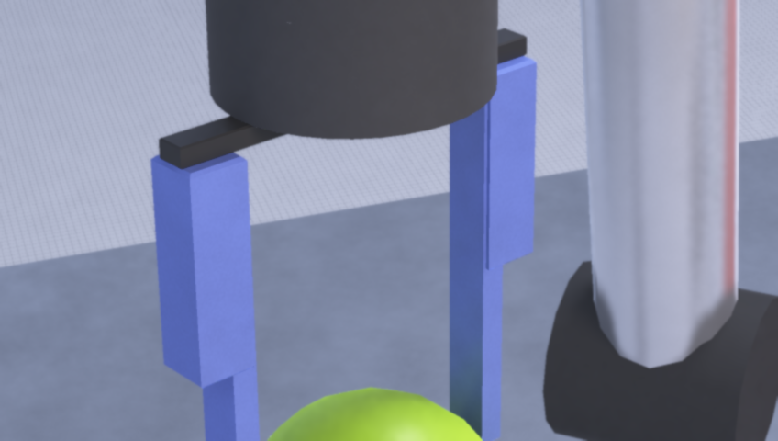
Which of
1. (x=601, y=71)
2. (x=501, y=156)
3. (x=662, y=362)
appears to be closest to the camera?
(x=501, y=156)

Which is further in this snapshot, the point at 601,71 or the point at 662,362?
the point at 662,362

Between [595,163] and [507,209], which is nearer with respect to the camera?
[507,209]

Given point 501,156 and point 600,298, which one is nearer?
point 501,156

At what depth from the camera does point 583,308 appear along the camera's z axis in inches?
34.59

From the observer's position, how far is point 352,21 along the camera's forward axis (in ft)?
1.64

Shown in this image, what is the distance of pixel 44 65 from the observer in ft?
10.40

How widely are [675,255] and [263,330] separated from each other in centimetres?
50.9

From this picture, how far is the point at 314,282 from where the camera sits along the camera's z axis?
4.401 feet

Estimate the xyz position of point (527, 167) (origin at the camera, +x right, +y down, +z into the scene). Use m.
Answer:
(0.039, -0.015, 0.592)

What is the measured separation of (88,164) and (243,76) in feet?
7.84

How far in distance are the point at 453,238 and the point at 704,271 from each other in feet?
0.84

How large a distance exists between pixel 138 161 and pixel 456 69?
239.2 centimetres

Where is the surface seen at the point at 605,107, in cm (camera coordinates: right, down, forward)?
(8.3, -4.3, 79.6)

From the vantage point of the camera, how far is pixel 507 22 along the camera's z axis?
3251mm

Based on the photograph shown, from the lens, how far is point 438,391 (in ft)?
4.03

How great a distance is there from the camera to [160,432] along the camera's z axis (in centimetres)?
120.0

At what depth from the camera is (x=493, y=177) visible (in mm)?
584

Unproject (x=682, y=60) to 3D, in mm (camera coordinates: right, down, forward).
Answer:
(108, -59, 771)

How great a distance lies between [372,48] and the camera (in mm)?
504

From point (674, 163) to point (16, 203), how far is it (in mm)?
2079

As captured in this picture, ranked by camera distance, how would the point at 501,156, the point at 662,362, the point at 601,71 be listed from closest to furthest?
the point at 501,156, the point at 601,71, the point at 662,362

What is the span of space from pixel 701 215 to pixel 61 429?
0.51 meters
